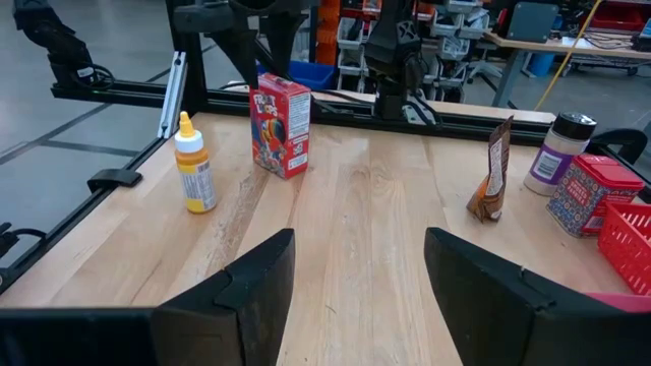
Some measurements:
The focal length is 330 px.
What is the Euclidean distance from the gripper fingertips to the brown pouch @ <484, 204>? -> about 13 inches
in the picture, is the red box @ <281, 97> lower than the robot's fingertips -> no
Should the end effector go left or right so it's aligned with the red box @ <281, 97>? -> left
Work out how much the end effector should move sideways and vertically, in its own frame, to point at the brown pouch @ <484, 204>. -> 7 inches to the right / 4 inches down
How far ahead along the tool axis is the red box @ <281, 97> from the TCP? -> about 12 inches
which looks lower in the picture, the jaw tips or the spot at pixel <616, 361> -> the spot at pixel <616, 361>
